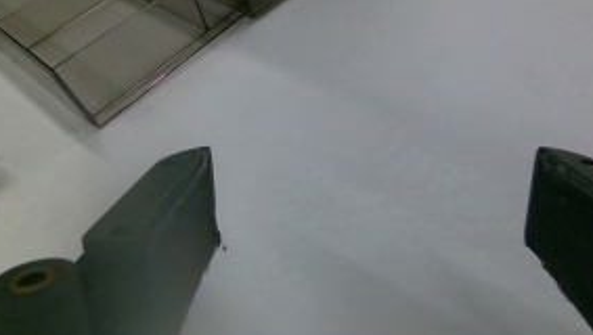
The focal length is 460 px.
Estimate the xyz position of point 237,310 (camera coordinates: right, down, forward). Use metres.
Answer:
(-0.016, 0.040, 0.132)

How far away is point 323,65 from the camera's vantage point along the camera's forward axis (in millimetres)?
190

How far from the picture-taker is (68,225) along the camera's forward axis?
0.525 ft

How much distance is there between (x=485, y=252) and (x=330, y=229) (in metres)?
0.046

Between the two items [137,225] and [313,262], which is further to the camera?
[313,262]

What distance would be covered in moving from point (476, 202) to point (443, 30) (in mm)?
88

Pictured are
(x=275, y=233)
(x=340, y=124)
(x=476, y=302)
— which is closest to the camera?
(x=476, y=302)

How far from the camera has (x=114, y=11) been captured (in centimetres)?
23.6

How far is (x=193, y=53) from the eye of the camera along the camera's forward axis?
0.207m

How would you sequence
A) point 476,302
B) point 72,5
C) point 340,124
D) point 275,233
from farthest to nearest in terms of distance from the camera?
point 72,5
point 340,124
point 275,233
point 476,302

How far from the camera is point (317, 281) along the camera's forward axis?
0.436 ft

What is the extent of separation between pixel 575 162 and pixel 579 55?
0.385 ft

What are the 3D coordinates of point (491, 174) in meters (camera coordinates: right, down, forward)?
(0.064, 0.002, 0.144)

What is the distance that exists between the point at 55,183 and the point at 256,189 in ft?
0.250

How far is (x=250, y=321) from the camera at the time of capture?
0.130 meters

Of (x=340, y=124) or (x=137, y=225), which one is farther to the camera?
(x=340, y=124)

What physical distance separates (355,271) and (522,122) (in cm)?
8.1

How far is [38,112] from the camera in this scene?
0.199 m

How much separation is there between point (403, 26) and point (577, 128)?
0.279 ft

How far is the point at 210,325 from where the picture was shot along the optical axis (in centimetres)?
13.1

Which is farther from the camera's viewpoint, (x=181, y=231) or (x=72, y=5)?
(x=72, y=5)

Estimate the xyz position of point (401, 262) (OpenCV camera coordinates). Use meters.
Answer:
(0.031, 0.028, 0.132)

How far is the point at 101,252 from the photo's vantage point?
0.066m
